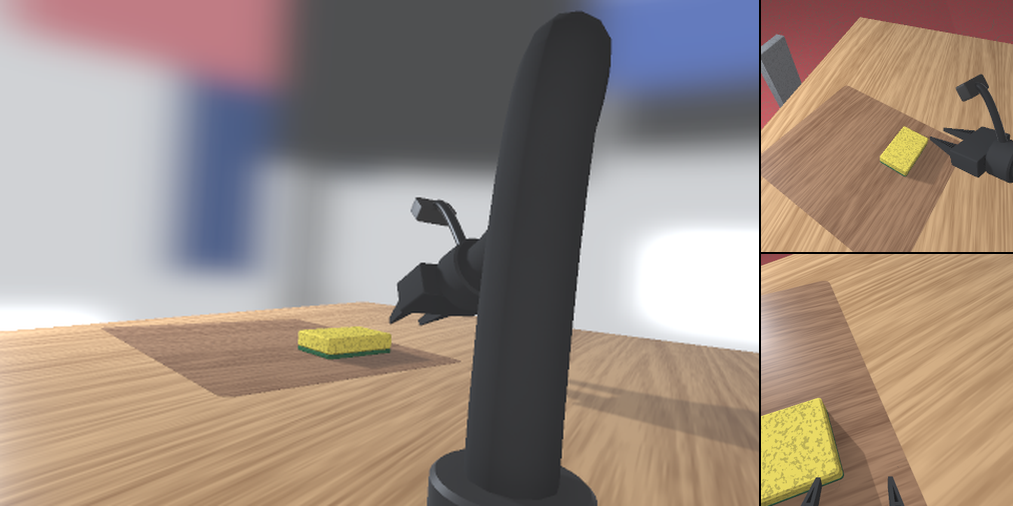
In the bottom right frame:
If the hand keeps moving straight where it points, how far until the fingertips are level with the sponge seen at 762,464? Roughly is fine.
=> 1 in
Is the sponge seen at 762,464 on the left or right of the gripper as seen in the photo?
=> left
